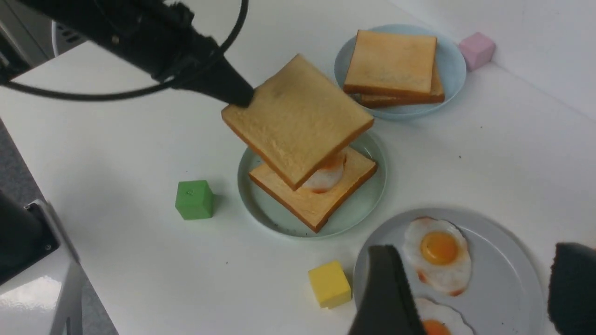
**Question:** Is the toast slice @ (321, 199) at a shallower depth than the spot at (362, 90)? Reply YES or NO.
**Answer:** YES

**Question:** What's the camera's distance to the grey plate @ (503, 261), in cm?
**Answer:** 45.8 centimeters

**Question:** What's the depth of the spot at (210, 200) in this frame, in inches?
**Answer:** 20.6 inches

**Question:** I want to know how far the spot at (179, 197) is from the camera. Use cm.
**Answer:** 50.5 centimeters

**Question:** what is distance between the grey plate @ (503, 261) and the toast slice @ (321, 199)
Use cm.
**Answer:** 20.9 centimeters

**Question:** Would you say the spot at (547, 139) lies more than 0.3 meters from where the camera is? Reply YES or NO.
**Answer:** YES

